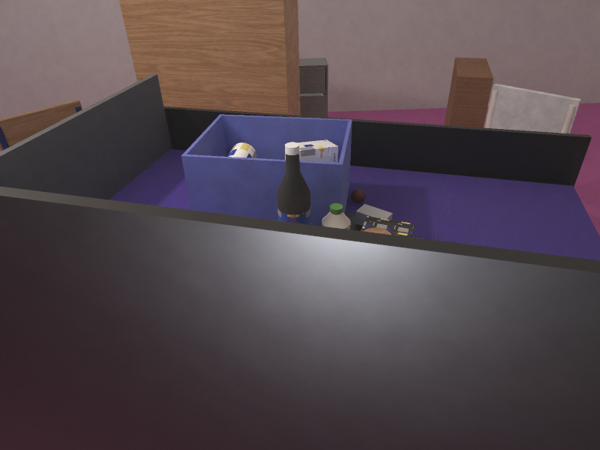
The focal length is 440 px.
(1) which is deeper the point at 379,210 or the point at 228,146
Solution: the point at 228,146
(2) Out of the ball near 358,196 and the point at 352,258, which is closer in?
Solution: the point at 352,258
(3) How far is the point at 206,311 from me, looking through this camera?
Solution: 57.1 cm
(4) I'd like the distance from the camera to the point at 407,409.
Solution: 57.6 cm
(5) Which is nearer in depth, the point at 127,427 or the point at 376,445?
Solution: the point at 376,445
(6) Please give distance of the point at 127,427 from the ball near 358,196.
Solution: 82.1 cm
